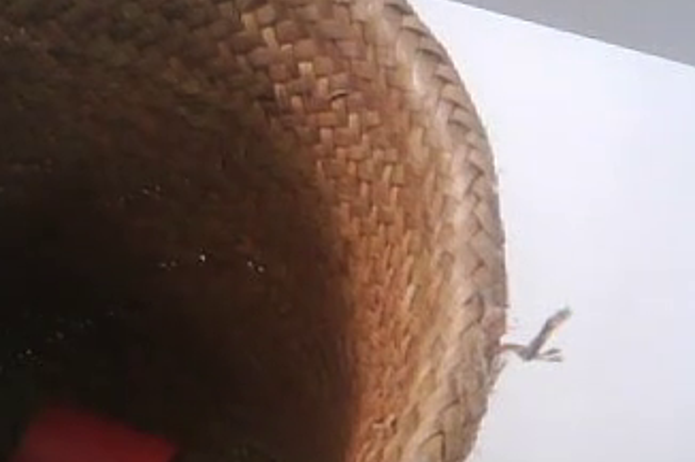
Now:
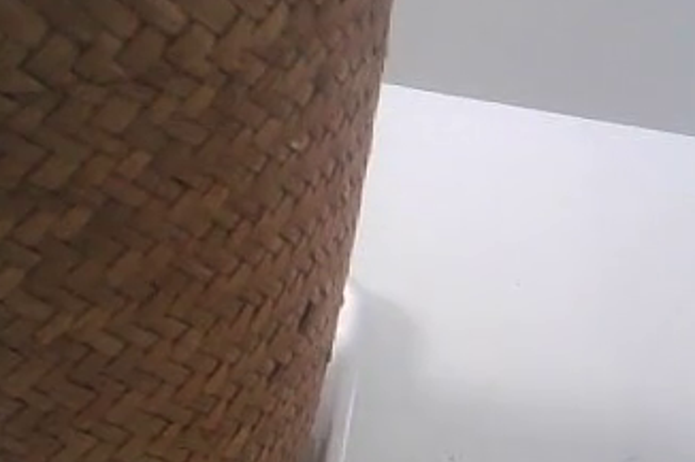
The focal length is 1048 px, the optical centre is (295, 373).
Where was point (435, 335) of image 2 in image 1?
hidden
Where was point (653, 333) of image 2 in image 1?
[635, 394]
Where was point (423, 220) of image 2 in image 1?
hidden
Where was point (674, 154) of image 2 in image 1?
out of view
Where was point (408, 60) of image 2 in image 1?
out of view
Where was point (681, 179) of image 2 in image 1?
out of view
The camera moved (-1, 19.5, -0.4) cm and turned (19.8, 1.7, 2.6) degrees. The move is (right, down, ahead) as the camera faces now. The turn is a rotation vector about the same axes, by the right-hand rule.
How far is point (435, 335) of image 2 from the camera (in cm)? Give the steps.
In image 1: hidden, so can't triangulate
Depth by eye ~ 46.9 cm
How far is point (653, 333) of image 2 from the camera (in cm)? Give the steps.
In image 1: (635, 394)
Lens distortion: small
Corrected for the turn = (635, 394) rotated by (-19.8, -1.7, -2.6) degrees = (632, 756)
Shift in y = 756 - 333 = 423 px
Pixels from centre = 756 - 373 = 383 px
Depth = (focal length * move down - pixels from centre * move ahead) / shift = (1048 * 19.5 - 383 * (-0.4)) / 423 = (20436 - (-153.2)) / 423 = 20589.2 / 423 = 48.7 cm
